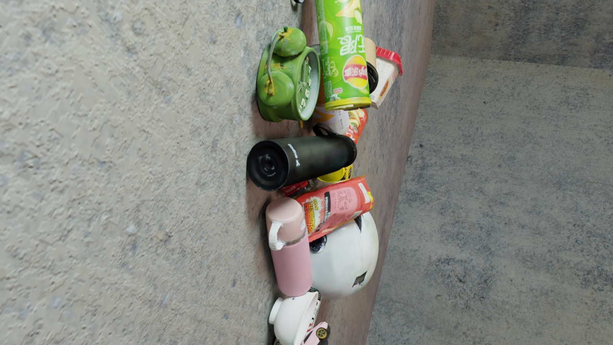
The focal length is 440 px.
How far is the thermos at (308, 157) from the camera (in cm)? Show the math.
Edge pixels: (247, 174), (353, 140)
Physical size across the view ≈ 17.3 cm
Size in the image = √((353 - 247)² + (174 - 140)²) = 111 px
Depth = focal length × physical size / size in the image = 440 × 17.3 / 111 = 68.6 cm
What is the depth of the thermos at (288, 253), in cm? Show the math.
Edge pixels: (282, 197), (296, 297)
Physical size across the view ≈ 16.7 cm
Size in the image = √((296 - 282)² + (297 - 197)²) = 101 px
Depth = focal length × physical size / size in the image = 440 × 16.7 / 101 = 72.8 cm
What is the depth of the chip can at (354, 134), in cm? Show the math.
Edge pixels: (364, 109), (332, 183)
Physical size across the view ≈ 17.3 cm
Size in the image = √((364 - 332)² + (183 - 109)²) = 81 px
Depth = focal length × physical size / size in the image = 440 × 17.3 / 81 = 94.0 cm
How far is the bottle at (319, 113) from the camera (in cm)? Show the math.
Edge pixels: (310, 46), (347, 130)
Physical size across the view ≈ 16.1 cm
Size in the image = √((347 - 310)² + (130 - 46)²) = 92 px
Depth = focal length × physical size / size in the image = 440 × 16.1 / 92 = 77.0 cm
